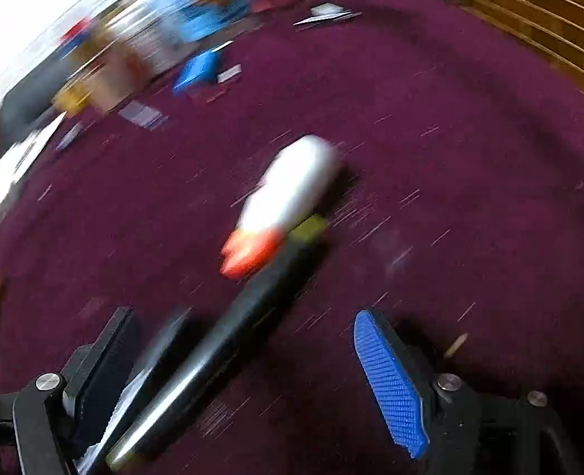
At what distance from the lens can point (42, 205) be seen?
1.102 feet

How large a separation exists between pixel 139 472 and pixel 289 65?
1.054 ft

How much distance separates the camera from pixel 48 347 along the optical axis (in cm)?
19.7

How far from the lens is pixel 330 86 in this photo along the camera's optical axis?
0.242 metres

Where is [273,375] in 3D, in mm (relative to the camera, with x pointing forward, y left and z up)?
(139, 7, -60)

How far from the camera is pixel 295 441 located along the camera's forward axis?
0.119 meters

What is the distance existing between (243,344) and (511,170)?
159 mm

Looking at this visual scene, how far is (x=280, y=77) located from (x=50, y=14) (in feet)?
5.681

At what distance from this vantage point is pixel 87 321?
19.7 cm

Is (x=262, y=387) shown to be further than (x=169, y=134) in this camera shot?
No

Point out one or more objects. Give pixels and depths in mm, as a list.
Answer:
- black markers [220,349]: 141 mm
- white tube [286,193]: 163 mm

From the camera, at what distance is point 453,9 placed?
231mm

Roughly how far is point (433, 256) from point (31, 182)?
535 mm

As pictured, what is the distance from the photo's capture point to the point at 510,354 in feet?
0.356

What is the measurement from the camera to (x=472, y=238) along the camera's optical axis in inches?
5.54

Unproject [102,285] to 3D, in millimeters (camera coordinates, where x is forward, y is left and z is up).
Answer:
(213, 132, -35)

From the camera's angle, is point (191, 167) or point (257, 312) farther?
point (191, 167)

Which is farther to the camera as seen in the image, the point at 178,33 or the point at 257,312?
the point at 178,33
